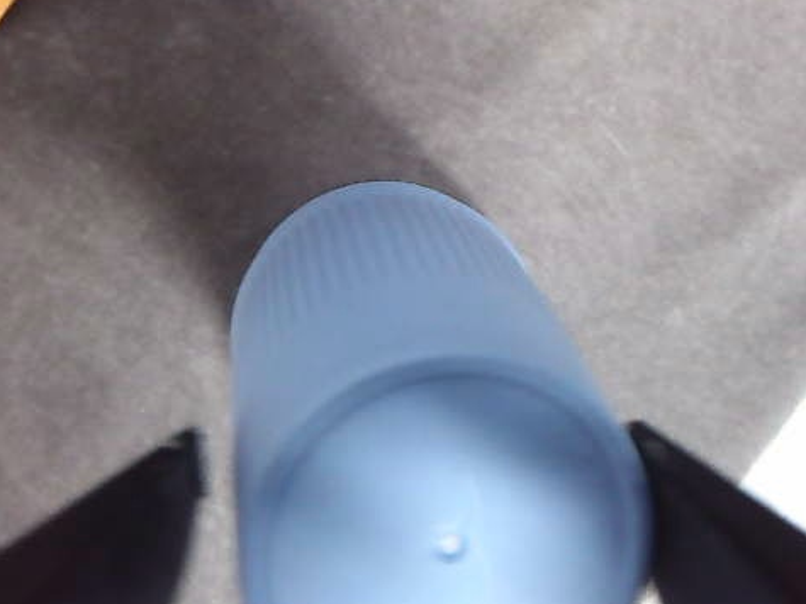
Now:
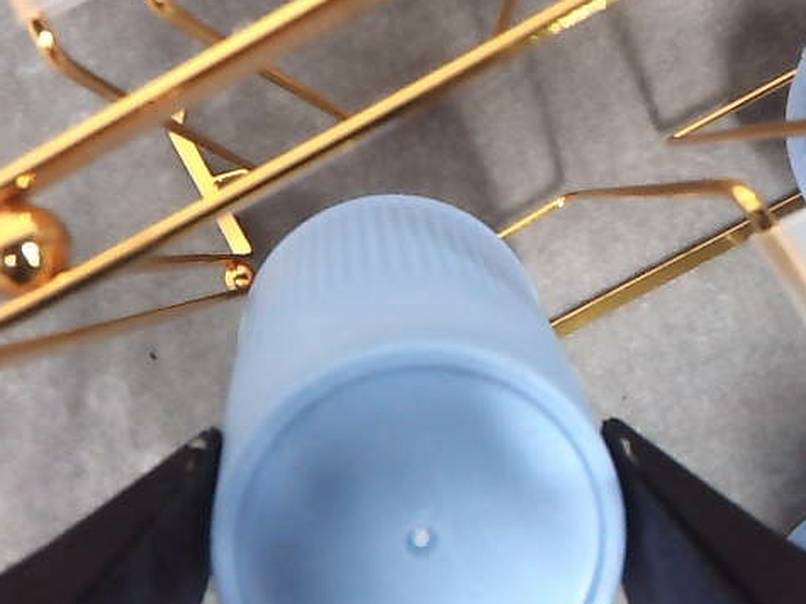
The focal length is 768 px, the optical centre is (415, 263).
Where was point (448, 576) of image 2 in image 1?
moved
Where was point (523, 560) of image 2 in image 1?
moved
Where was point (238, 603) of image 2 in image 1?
moved
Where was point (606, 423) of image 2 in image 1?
on the gripper
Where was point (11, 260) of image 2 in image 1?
moved
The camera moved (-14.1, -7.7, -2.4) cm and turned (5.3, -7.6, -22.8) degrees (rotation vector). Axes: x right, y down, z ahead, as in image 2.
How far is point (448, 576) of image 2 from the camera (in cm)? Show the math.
In image 1: it moved, so can't triangulate
Depth by eye: about 10.5 cm
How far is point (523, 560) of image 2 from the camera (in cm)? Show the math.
In image 1: it moved, so can't triangulate
Depth by eye: about 10.5 cm
